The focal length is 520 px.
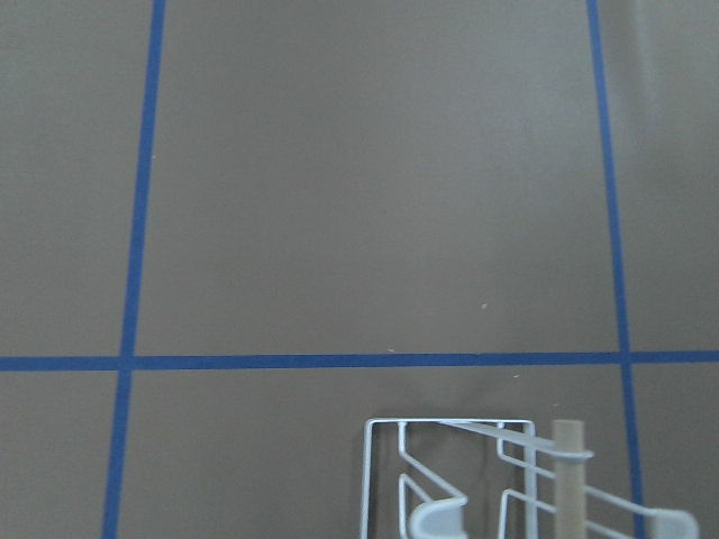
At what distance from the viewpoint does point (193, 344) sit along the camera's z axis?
0.396 m

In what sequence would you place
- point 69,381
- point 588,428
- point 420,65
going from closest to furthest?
point 69,381 < point 588,428 < point 420,65

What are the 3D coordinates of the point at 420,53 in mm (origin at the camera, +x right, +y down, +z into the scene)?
(55, -197, 471)

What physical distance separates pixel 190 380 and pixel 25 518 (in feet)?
0.464

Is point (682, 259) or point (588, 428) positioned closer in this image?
point (588, 428)

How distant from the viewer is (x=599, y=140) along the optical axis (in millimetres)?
482

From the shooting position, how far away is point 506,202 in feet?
1.498

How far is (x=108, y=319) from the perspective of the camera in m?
0.390

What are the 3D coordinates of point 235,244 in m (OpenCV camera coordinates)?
(-0.099, -0.022, 0.415)

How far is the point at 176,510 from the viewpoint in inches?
14.71

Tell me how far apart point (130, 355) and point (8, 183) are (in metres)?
0.163

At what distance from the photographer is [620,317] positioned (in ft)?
1.488

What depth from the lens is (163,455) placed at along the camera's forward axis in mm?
379

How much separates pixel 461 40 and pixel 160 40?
10.42 inches

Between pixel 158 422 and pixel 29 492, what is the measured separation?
0.315 feet

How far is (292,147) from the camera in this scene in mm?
437

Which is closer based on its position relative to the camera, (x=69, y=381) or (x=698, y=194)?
(x=69, y=381)

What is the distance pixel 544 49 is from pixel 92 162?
411mm

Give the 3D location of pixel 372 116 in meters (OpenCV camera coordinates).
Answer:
(0.011, -0.135, 0.452)

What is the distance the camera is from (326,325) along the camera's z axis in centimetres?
41.4

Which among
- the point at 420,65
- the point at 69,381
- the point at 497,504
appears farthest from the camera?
the point at 420,65

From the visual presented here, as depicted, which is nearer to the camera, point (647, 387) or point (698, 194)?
point (647, 387)

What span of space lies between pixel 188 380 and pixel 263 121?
0.713 feet
